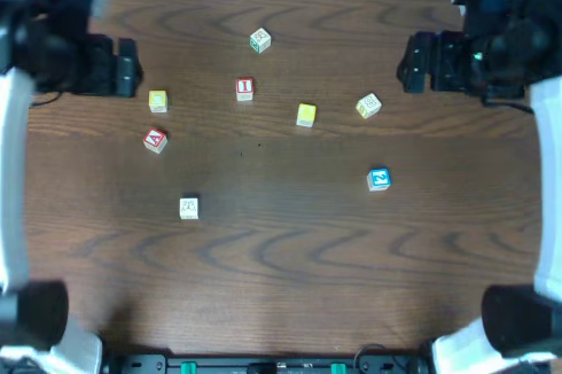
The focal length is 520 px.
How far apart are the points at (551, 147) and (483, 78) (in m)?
0.138
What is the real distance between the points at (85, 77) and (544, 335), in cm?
50.7
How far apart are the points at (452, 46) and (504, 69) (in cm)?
8.3
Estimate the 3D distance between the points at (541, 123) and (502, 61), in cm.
9.1
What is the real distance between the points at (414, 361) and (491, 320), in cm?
25.3
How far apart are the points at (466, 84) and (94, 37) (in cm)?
41.6
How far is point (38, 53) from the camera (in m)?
0.455
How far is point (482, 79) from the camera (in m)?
0.548
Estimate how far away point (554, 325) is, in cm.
39.4
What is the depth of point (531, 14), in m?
0.435
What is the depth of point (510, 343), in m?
0.460
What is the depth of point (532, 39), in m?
0.419
